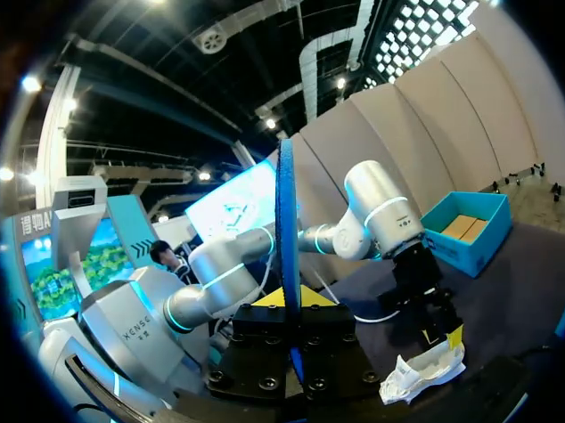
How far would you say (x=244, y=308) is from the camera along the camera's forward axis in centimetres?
8.6

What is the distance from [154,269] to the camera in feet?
1.588

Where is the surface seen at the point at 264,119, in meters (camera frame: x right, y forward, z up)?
(-0.655, 5.824, 3.112)

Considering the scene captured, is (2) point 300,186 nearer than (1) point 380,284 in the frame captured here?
No

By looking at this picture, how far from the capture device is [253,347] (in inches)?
2.64

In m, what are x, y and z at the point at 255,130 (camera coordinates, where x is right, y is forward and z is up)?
(-0.958, 5.975, 2.774)

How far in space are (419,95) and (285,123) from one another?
17.570 ft

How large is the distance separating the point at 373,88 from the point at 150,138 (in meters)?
4.824

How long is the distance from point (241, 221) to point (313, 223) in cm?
80.2

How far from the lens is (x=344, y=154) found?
1.799 metres

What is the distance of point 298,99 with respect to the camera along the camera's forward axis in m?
5.480

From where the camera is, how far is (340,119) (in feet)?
5.630

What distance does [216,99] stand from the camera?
4.093 m

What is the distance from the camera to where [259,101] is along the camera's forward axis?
512.7 cm

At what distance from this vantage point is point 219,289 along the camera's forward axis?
37.8 centimetres

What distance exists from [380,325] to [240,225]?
1.591 metres

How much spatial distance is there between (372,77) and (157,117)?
602.8cm

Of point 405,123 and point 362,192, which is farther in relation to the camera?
point 405,123

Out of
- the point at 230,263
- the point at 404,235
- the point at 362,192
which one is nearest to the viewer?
the point at 404,235

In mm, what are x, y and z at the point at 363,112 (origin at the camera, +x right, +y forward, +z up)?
(794, 1581, 1010)

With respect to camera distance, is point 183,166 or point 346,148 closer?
point 346,148

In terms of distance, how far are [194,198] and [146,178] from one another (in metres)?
2.100

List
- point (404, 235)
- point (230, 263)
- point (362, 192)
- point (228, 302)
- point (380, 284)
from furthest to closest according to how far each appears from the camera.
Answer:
point (380, 284), point (230, 263), point (228, 302), point (362, 192), point (404, 235)
